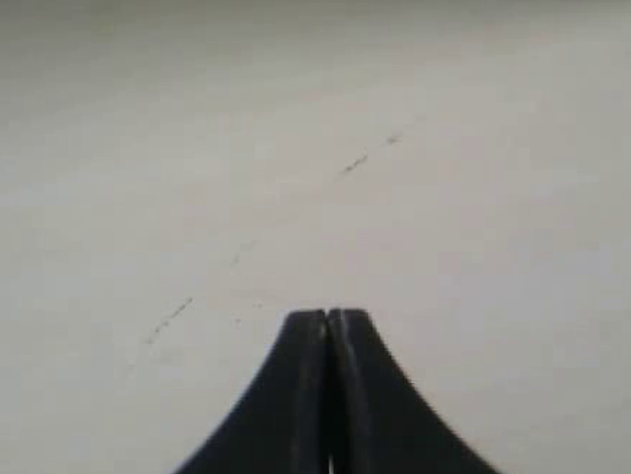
The depth of the spot at pixel (111, 461) is 29 cm.
The straight-line distance between the bare table @ (295, 119) and the spot at pixel (207, 158) is 6 cm.
The actual distance between the spot at pixel (306, 234) and the spot at pixel (111, 461) is close to 13 cm.
